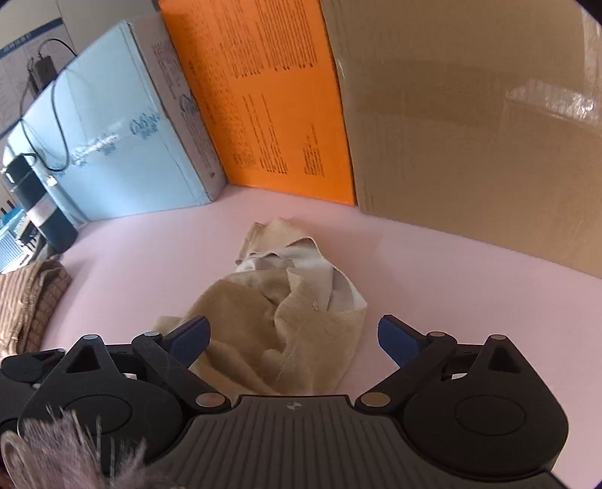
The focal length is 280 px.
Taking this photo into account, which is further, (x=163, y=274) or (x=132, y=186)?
(x=132, y=186)

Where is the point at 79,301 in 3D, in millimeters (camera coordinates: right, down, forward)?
(-291, 71, 301)

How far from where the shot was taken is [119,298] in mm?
284

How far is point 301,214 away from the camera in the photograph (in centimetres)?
30.7

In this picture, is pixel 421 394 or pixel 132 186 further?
pixel 132 186

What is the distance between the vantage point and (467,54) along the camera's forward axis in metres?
0.132

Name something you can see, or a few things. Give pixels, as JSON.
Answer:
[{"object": "dark bottle", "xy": [41, 210]}, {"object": "tan quilted garment", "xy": [26, 300]}]

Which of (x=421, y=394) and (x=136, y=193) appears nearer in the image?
(x=421, y=394)

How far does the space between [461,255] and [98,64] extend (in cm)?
48.0

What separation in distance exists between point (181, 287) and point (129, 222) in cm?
22.9

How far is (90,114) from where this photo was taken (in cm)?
30.1

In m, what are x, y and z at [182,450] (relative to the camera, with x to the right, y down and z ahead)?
(-0.020, 0.037, 0.039)

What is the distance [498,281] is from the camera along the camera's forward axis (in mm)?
185

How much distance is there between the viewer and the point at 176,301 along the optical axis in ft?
0.849

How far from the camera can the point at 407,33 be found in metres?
0.147

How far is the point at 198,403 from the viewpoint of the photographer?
0.180ft

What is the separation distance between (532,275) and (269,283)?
224 mm

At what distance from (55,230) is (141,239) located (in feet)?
0.899
